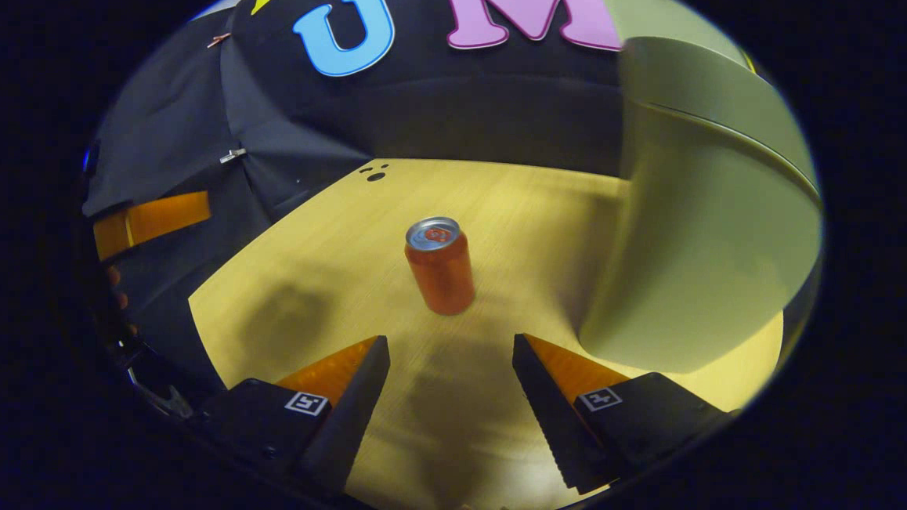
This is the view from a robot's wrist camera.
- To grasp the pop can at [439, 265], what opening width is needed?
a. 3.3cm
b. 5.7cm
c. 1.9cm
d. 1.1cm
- b. 5.7cm
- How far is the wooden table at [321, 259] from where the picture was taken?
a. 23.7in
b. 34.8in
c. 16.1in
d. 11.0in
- c. 16.1in
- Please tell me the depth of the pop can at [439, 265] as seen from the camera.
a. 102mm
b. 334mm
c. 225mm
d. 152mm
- c. 225mm
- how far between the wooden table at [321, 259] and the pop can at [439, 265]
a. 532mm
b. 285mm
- b. 285mm
